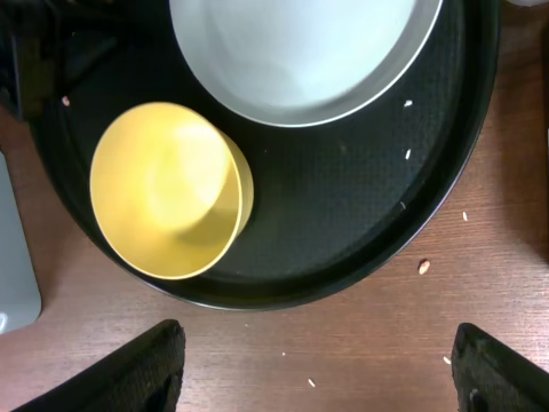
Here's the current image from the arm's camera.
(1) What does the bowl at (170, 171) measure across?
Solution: I'd put it at 5in.
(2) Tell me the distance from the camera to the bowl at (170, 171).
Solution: It's roughly 12in from the lens.
